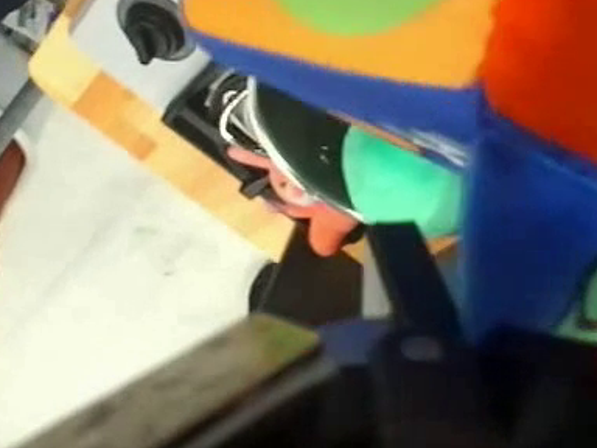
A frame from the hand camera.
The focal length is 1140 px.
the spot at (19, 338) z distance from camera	2.38 meters
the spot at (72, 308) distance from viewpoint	2.20 meters
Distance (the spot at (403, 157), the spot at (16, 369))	2.13 meters
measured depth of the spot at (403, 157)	0.49 meters
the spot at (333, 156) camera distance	0.54 meters
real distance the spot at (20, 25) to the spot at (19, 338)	1.13 meters
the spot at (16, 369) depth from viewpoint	2.48 meters
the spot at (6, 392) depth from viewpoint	2.59 meters
